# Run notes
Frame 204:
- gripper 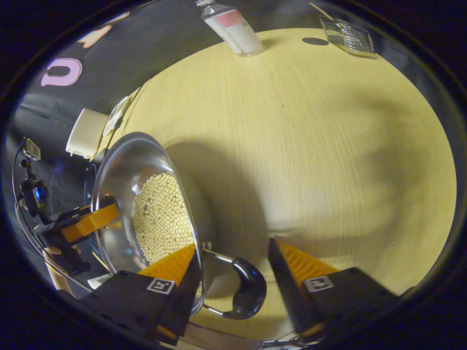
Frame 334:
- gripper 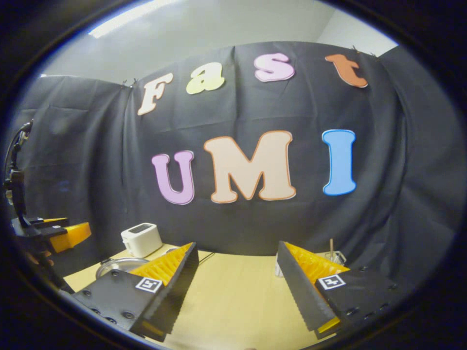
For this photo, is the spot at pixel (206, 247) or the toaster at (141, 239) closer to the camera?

The toaster at (141, 239)

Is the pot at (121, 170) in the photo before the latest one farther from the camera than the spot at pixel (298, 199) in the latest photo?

Nope

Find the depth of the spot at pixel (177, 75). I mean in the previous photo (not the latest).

303 mm

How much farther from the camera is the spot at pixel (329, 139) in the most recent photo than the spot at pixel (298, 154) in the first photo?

365 mm

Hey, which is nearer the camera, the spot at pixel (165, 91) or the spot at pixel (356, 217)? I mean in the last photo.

The spot at pixel (356, 217)

